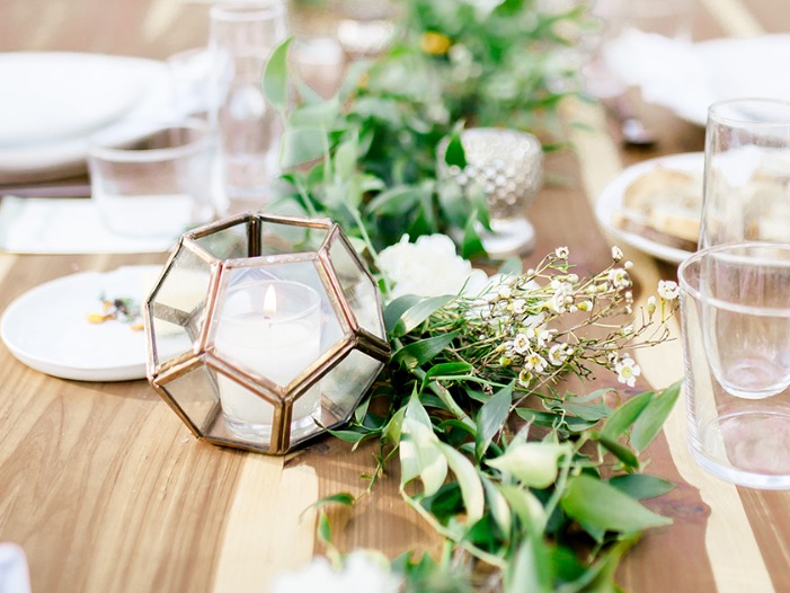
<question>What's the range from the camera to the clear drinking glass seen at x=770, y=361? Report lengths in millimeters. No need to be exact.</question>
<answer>About 870 mm.</answer>
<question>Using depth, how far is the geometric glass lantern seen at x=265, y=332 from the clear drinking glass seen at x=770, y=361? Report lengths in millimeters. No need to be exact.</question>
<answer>About 218 mm.</answer>
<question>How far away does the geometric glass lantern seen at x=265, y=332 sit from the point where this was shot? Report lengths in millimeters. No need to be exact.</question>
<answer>About 863 mm.</answer>
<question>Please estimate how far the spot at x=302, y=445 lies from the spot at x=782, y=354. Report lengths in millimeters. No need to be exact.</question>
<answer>About 212 mm.</answer>
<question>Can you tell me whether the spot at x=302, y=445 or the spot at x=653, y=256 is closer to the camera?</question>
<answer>The spot at x=302, y=445.</answer>
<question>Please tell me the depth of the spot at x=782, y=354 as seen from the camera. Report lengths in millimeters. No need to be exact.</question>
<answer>About 867 mm.</answer>
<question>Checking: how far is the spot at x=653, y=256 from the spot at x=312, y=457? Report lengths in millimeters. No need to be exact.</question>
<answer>About 271 mm.</answer>
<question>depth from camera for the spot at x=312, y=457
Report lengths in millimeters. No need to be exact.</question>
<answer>About 879 mm.</answer>
